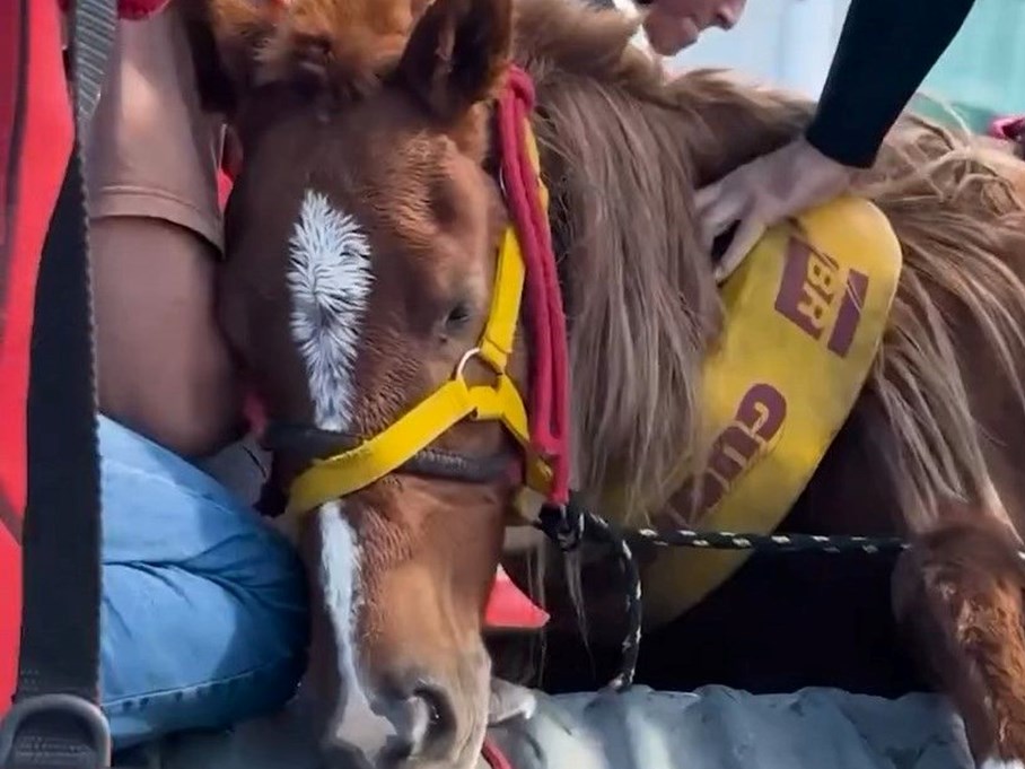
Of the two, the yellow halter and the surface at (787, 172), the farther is the surface at (787, 172).
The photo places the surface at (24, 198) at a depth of 1.73 m.
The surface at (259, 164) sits 2.25 m from the camera.
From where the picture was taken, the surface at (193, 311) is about 2.16 m away.
